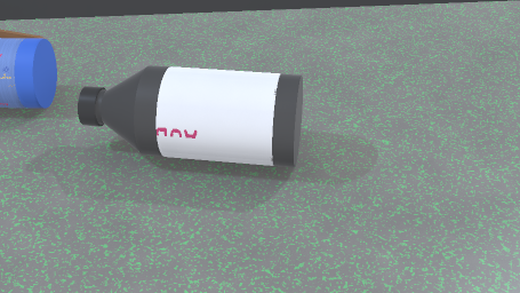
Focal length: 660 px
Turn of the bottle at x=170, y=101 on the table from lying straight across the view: 8°
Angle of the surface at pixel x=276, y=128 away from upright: 20°
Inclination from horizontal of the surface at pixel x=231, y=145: 82°
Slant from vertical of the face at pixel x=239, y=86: 70°
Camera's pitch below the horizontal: 32°
